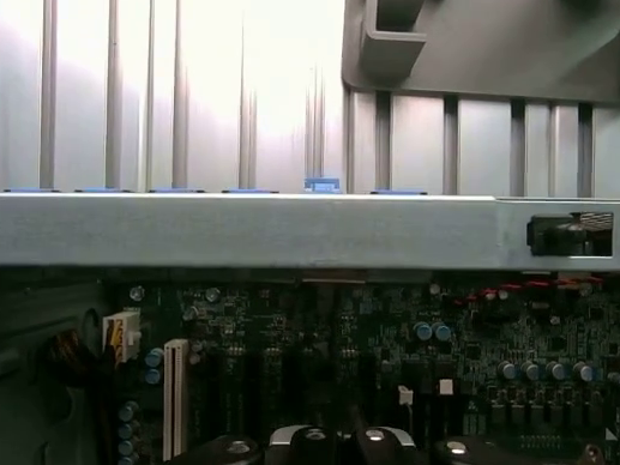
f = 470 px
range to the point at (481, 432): 250 millimetres.
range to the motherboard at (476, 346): 251 millimetres.
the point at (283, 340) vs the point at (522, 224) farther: The point at (283, 340).
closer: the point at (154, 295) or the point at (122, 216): The point at (122, 216).
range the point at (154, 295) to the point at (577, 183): 251 millimetres.
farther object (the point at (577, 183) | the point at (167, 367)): The point at (577, 183).
